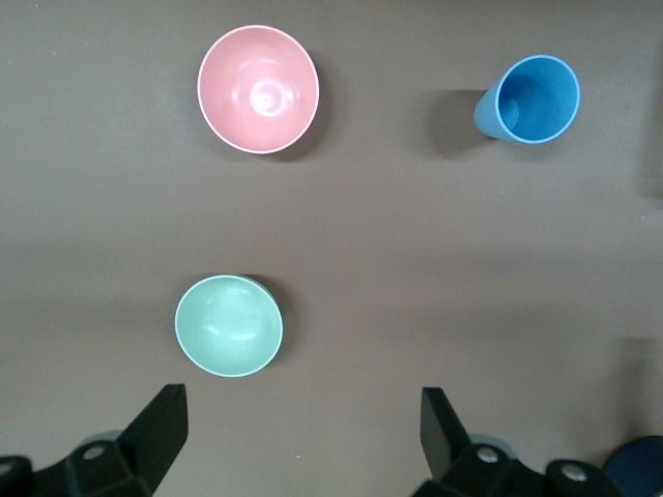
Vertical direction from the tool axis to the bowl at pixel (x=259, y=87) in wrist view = Up.
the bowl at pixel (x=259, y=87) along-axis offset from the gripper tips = 347 millimetres.
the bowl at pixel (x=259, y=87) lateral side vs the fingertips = Left.
